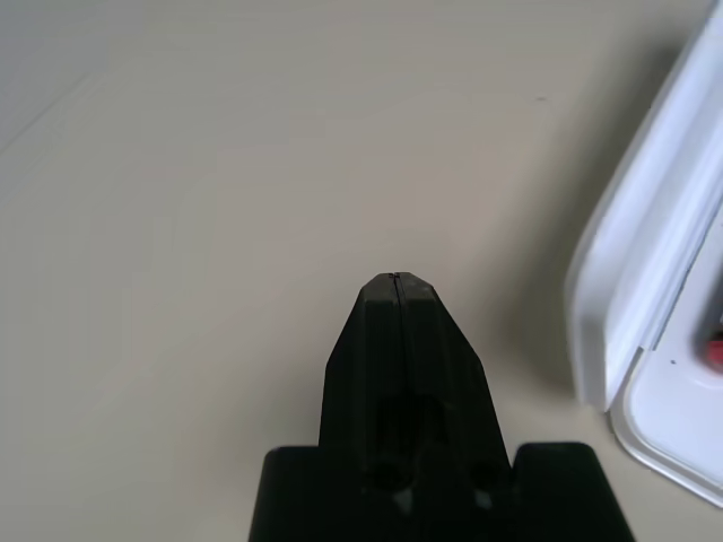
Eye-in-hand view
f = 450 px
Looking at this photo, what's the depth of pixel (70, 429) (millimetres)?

190mm.

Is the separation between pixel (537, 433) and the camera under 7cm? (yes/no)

no

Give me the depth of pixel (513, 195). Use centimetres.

20.2cm, roughly.

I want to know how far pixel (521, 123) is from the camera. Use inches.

About 8.6in.

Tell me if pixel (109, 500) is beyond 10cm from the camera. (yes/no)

yes

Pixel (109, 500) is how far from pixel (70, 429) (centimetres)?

Looks like 3.8cm.

